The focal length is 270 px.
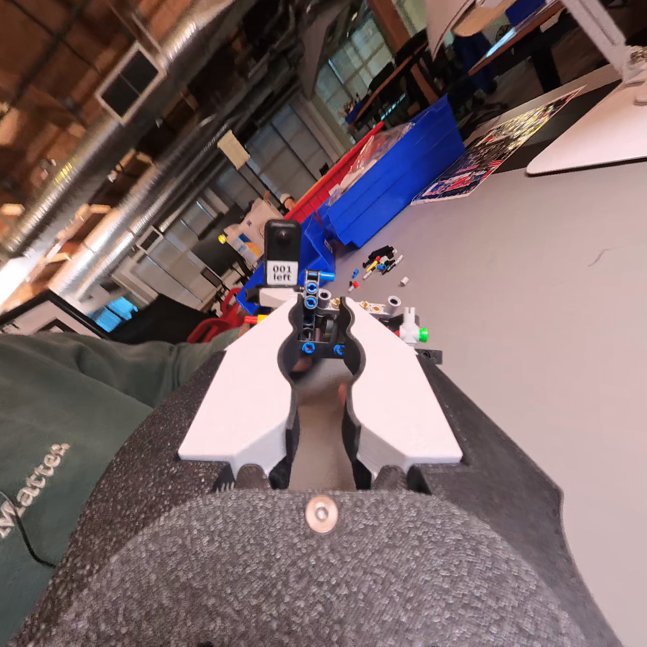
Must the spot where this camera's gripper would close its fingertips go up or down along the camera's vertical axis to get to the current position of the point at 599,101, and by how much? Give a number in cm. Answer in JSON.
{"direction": "up", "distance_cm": 23.6}

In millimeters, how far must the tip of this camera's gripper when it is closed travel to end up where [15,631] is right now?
311

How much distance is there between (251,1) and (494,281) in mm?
4462

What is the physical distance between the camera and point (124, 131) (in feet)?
9.705

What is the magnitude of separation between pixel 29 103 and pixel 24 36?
509 mm

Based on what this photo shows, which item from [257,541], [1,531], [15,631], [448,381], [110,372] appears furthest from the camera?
[110,372]

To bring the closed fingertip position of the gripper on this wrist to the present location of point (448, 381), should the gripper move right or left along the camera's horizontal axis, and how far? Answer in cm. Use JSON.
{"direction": "right", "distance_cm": 3.8}

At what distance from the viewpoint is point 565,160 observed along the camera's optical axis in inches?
10.49

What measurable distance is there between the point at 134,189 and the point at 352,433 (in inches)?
236.63

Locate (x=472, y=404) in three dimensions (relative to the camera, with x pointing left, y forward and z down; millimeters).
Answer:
(-42, 75, 23)

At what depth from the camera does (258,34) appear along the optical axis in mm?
4233

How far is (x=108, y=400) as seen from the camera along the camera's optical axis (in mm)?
347

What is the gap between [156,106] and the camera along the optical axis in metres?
3.026

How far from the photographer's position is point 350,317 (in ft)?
0.388

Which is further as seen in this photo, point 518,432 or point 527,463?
point 518,432

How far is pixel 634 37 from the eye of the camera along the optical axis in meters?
1.314

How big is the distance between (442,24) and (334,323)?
0.414 metres

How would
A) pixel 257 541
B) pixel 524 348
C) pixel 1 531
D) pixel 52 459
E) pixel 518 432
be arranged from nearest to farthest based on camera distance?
pixel 257 541
pixel 518 432
pixel 524 348
pixel 1 531
pixel 52 459

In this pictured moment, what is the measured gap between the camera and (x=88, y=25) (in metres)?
2.638

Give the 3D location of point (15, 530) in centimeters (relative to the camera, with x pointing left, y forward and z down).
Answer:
(24.3, 21.4, 16.4)

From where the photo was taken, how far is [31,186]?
3.360 m

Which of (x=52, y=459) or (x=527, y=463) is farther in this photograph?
(x=52, y=459)

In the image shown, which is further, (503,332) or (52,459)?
(52,459)

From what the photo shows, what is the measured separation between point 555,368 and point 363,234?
1.487 ft

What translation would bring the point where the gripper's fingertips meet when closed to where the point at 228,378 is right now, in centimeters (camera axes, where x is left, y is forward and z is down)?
(2.9, -6.9, 3.1)

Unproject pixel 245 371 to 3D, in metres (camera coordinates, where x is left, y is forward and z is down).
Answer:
(0.025, 0.086, 0.015)

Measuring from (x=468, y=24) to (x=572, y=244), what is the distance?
28.4cm
